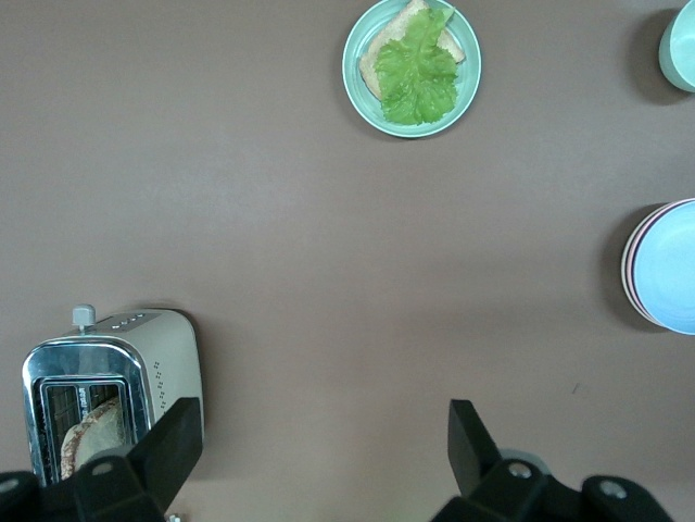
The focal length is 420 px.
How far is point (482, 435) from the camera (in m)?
0.123
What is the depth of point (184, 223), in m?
0.646
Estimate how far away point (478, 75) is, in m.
0.605
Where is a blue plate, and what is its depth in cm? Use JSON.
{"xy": [673, 266], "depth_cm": 62.9}
